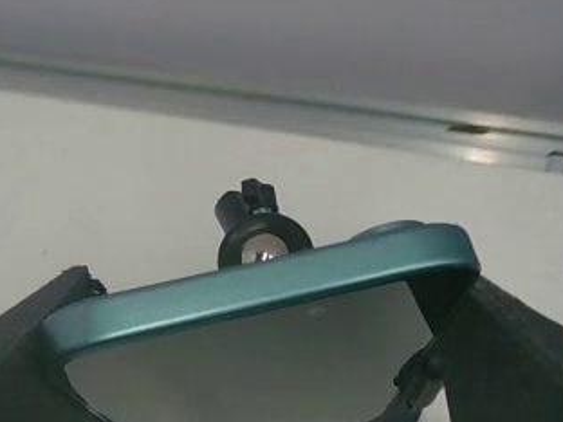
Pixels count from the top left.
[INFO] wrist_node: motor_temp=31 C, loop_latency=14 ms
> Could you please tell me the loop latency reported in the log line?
The reported loop latency is 14 ms.
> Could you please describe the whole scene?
A teal-edged, rounded flat object that looks like a phone is held between two dark gripper fingers. Behind it are a round black fitting with a silver ball and a dark knob, set against a pale surface. A shiny metallic strip runs across the top of the view, with a grey area beyond it.
> What distance is the surface at (239, 92) from the camera at? Tell me briefly.
About 47.0 centimeters.
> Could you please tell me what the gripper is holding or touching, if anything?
A teal-edged, phone-like object
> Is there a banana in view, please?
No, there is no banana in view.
> What is the depth value of the aluminium rail at pixel (417, 128)? Answer in a sentence.
The aluminium rail at pixel (417, 128) sits about 43.9 centimeters away.
